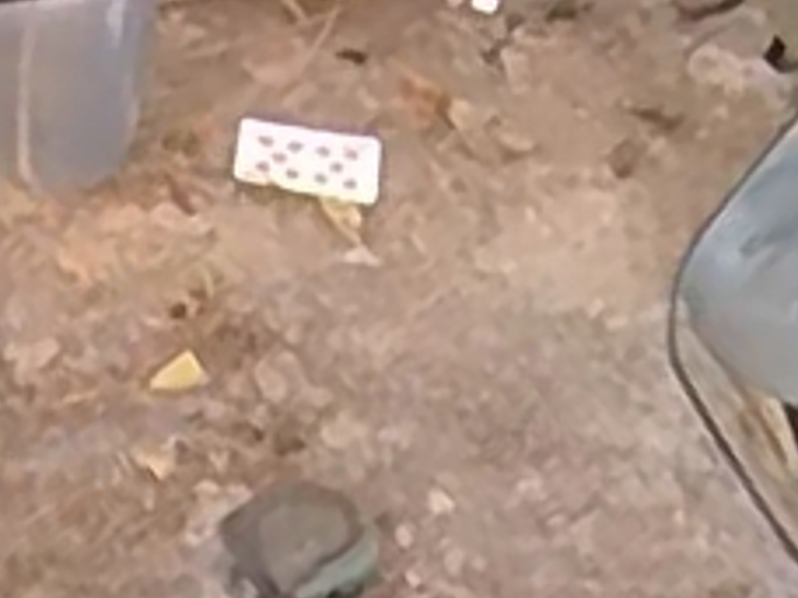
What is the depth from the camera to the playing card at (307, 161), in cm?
119.3
